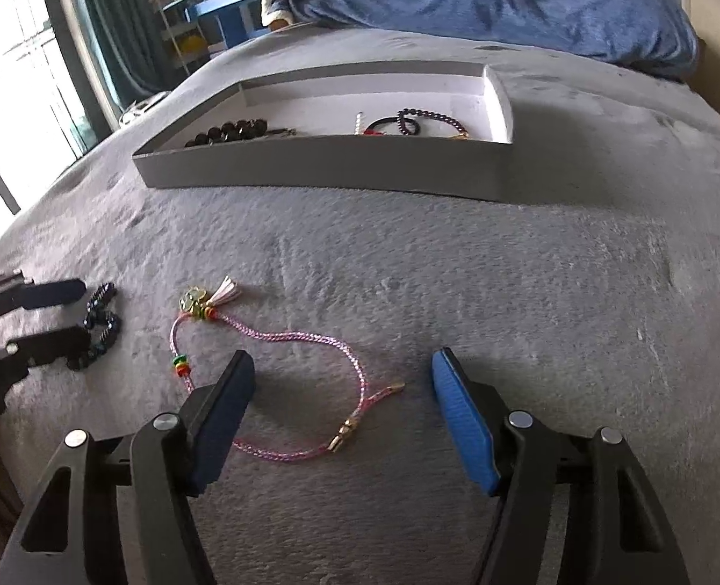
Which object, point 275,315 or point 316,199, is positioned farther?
point 316,199

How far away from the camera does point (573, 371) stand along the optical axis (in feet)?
0.341

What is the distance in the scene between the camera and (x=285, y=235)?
174 mm

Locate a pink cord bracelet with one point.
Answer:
[290,363]

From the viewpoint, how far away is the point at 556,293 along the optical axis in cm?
12.8

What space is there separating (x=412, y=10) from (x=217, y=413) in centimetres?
105.8

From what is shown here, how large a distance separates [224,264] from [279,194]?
0.209 feet

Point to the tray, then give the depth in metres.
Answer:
(323,170), 0.188 metres

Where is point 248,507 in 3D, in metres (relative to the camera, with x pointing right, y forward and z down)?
(-0.035, 0.088, 0.072)

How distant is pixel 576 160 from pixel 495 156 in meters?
0.109

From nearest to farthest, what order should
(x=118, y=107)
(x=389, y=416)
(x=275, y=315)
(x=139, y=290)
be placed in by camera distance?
(x=389, y=416) < (x=275, y=315) < (x=139, y=290) < (x=118, y=107)

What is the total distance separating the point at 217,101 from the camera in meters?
0.305

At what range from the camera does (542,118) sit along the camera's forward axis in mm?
246

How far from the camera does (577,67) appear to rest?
41.0 centimetres

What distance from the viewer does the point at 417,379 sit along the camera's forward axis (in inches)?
4.48

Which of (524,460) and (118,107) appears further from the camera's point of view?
(118,107)

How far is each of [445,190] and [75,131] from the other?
2296 millimetres

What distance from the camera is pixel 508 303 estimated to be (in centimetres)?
12.9

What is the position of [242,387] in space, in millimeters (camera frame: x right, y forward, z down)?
(-40, 105, 33)
